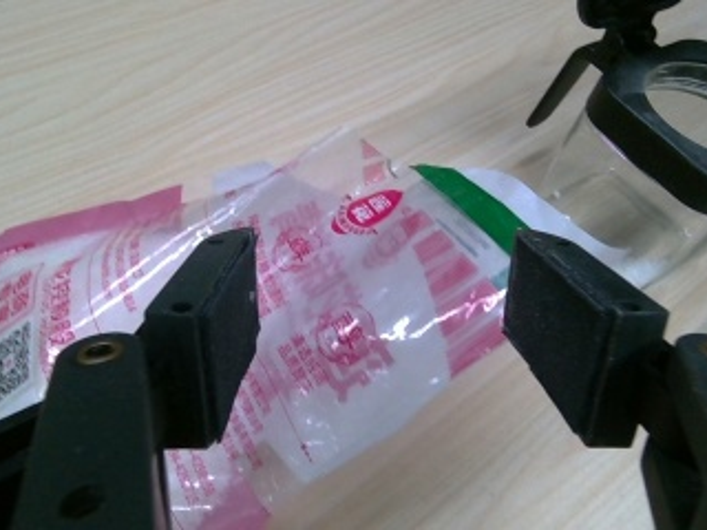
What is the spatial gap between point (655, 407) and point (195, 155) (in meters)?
0.239

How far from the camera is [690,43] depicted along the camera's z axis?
203 millimetres

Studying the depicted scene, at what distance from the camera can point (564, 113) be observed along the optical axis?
0.301 metres

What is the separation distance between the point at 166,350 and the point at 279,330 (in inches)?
3.53

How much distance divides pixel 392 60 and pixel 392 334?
0.749ft

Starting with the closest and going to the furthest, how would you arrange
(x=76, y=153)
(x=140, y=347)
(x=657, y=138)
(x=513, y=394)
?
1. (x=140, y=347)
2. (x=657, y=138)
3. (x=513, y=394)
4. (x=76, y=153)

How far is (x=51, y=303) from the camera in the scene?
0.524ft

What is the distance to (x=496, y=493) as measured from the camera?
0.586 feet

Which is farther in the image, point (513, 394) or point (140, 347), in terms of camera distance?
point (513, 394)

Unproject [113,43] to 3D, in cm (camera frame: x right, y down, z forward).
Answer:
(-15.2, -14.1, 30.2)

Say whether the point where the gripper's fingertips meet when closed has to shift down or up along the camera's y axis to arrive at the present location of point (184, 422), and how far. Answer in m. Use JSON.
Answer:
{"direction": "down", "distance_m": 0.018}

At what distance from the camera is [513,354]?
20.9 centimetres

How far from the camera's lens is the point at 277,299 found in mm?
171

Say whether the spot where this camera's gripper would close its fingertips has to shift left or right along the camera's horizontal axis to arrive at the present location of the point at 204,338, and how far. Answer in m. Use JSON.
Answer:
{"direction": "left", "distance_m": 0.033}

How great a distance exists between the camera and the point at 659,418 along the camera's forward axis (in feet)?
0.233

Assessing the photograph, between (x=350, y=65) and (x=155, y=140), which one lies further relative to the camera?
(x=350, y=65)

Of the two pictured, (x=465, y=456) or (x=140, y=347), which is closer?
(x=140, y=347)

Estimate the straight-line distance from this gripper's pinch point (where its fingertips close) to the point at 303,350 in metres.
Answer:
0.055

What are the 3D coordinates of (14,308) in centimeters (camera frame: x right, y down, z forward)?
(-11.8, 1.5, 16.6)

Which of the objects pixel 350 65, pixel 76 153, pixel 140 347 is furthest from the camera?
pixel 350 65

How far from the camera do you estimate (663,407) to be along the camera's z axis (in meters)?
0.070

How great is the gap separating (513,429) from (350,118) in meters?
0.189

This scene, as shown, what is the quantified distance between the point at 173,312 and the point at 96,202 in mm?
193

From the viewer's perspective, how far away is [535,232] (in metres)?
0.103

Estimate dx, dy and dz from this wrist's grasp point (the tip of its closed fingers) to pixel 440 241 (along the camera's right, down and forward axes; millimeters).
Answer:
(20, -15, 49)

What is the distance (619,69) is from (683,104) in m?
0.034

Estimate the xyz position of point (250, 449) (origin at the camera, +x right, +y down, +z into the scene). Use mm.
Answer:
(-32, 58, 150)
